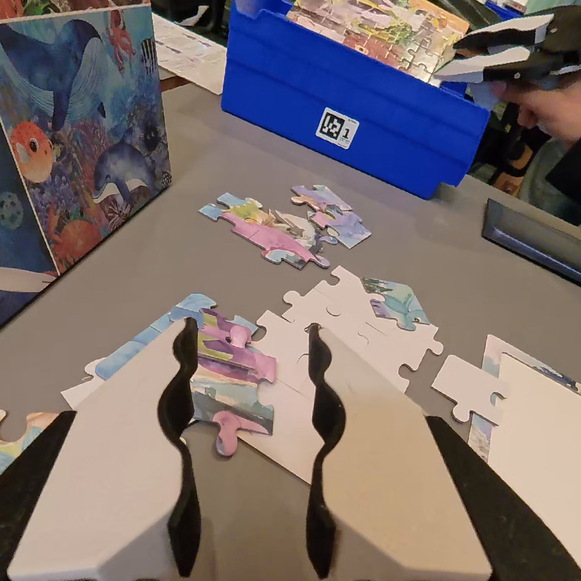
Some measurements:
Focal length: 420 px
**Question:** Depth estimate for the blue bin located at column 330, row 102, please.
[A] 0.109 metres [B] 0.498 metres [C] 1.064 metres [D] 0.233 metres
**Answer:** [B] 0.498 metres

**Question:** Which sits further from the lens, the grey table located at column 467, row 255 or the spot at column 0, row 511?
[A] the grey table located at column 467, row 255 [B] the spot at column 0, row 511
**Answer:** [A] the grey table located at column 467, row 255

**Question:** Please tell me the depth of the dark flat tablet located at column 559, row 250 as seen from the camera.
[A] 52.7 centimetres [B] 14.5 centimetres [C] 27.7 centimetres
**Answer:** [A] 52.7 centimetres

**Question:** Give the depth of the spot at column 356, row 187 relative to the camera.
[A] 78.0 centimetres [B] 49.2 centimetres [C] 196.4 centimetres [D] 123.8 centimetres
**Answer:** [B] 49.2 centimetres

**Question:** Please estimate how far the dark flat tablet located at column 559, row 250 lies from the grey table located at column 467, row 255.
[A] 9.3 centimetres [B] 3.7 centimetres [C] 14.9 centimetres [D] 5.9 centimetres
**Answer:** [C] 14.9 centimetres

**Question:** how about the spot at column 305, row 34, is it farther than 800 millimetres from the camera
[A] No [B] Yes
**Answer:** [A] No

